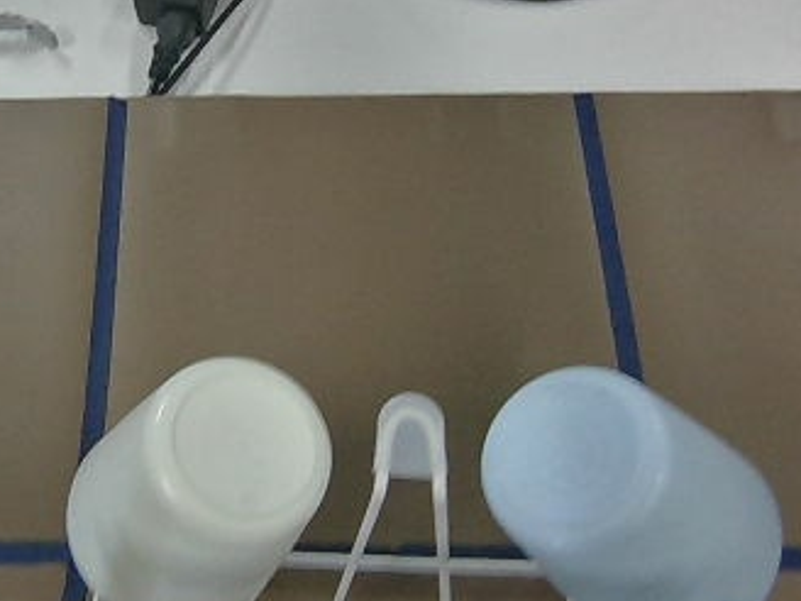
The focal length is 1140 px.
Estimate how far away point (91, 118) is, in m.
0.581
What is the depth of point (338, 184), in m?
0.556
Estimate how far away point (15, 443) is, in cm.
49.5
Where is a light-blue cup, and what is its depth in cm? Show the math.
Pixel: (645, 516)
Opposite edges: (554, 583), (708, 430)
Apparent size = sqrt((708 - 554)^2 + (583 - 430)^2) = 217 px
Actual size ≈ 6.7 cm
Depth = focal length * actual size / apparent size = 1140 * 6.7 / 217 = 35.2 cm
